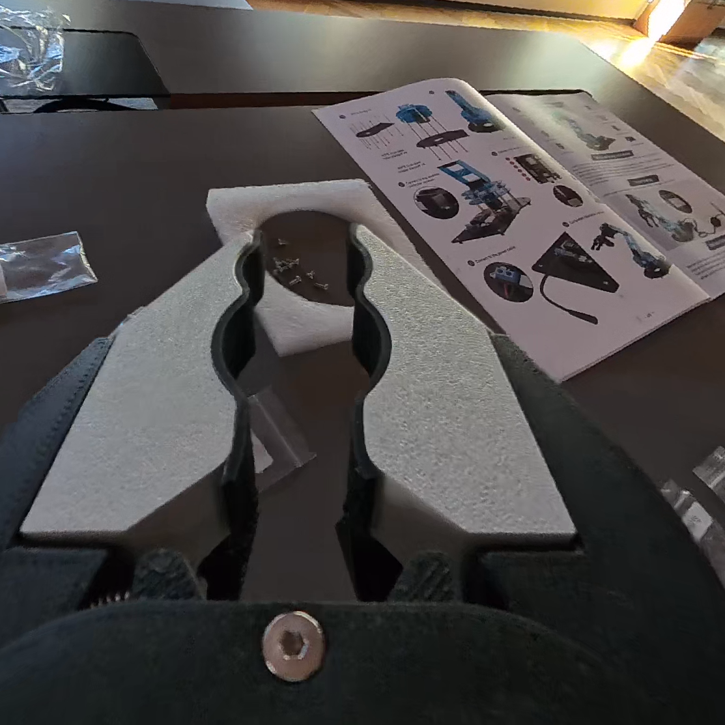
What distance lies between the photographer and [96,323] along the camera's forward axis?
0.239 m

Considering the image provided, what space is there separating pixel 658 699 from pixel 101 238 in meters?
0.288

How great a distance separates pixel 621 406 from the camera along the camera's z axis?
33.6cm

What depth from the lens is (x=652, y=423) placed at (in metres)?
0.337

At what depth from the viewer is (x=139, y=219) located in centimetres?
28.2

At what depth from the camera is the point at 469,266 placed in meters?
0.363

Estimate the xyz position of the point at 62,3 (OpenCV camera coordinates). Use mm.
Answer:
(-258, -310, 380)

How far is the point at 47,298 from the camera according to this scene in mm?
236

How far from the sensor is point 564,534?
0.232 ft

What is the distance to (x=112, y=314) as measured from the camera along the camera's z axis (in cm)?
24.4

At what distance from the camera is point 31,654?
2.04 inches

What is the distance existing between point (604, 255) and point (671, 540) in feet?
1.225

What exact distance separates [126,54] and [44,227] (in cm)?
20.8

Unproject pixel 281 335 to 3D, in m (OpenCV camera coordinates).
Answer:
(-0.044, -0.017, 0.266)

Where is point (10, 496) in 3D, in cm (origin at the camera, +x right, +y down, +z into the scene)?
(-4.6, 1.6, 6.7)
